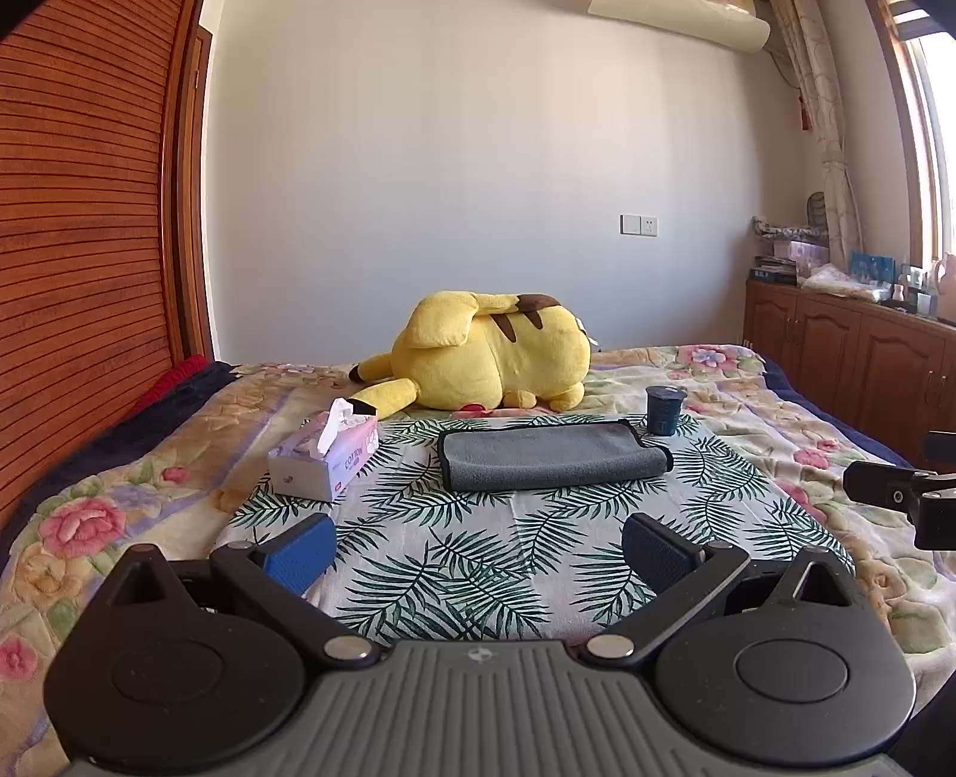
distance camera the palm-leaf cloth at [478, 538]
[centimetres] 42.1 centimetres.
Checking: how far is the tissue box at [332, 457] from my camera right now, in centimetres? 47.7 centimetres.
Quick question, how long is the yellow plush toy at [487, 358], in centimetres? 38.7 centimetres.
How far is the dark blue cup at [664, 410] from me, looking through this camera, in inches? 25.1 inches.
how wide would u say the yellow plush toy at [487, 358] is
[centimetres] 21.1 centimetres.
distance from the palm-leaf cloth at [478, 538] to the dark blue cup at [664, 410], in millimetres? 376 millimetres.
